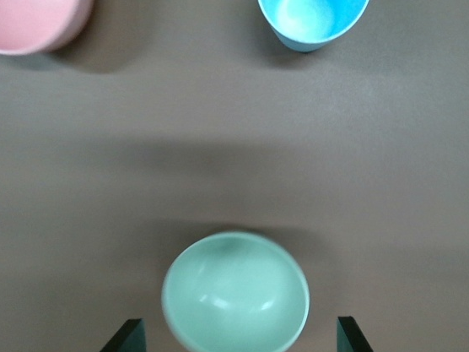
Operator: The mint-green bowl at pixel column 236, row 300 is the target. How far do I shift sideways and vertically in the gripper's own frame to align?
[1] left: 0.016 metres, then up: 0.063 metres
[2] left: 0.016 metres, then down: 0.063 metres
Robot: 2
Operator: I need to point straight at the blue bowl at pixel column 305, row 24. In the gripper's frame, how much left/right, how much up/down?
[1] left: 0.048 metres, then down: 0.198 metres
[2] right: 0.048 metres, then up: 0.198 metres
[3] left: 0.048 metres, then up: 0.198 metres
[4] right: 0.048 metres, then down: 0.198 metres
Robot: 2
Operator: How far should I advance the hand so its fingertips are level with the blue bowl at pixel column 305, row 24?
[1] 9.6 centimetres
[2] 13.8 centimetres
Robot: 2
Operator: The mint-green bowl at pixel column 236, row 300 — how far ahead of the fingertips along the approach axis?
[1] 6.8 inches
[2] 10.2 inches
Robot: 1
